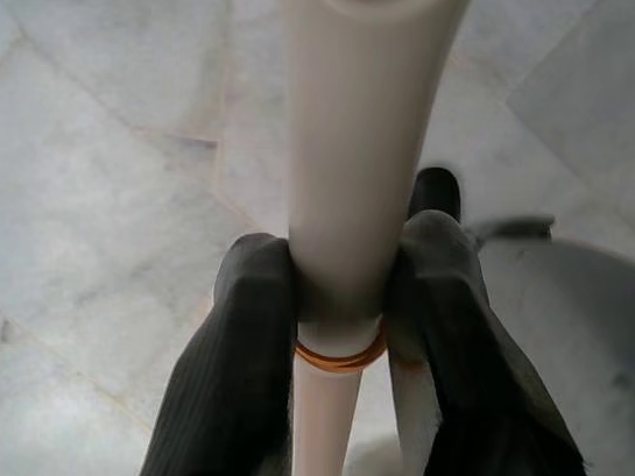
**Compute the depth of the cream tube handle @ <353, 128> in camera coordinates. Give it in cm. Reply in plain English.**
The depth of the cream tube handle @ <353, 128> is 6.4 centimeters.

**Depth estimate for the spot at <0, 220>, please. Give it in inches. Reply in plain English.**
The distance between the lens and the spot at <0, 220> is 24.3 inches.

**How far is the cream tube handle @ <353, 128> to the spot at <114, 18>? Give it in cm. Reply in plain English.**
Straight-line distance, the cream tube handle @ <353, 128> to the spot at <114, 18>: 61.6 centimeters.

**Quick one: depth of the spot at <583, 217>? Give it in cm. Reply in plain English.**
In this image, the depth of the spot at <583, 217> is roughly 58.4 centimeters.

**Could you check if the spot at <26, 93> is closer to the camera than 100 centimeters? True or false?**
true

